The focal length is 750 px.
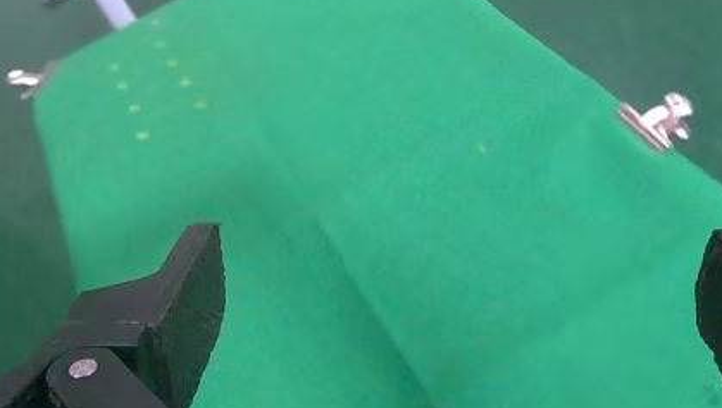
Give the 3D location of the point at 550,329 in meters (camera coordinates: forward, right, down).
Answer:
(0.668, 0.172, 0.114)

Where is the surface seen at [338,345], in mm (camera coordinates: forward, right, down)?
(759, -21, 142)

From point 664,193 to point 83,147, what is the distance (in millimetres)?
835

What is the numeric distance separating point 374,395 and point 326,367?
6.7 centimetres

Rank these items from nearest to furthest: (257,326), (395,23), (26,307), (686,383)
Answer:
(686,383), (257,326), (395,23), (26,307)

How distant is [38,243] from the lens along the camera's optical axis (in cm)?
254.8

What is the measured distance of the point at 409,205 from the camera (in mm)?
856

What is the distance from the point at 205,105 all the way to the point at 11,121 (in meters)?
2.25

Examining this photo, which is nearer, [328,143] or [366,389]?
[366,389]

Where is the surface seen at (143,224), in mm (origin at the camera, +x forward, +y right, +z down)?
(995, -278, 27)

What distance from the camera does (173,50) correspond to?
1.26 meters

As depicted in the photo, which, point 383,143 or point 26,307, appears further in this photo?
point 26,307

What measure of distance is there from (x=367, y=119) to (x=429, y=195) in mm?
172

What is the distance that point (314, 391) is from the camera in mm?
728

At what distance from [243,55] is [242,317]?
498mm

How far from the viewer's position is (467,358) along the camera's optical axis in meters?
0.69

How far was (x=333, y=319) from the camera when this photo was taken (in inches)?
30.91

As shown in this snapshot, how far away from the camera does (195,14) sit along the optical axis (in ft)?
4.32

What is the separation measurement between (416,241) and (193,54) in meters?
0.59

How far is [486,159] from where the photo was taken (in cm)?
86.2

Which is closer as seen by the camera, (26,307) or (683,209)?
(683,209)

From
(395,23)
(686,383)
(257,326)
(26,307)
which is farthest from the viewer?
(26,307)

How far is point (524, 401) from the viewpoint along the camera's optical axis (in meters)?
0.63
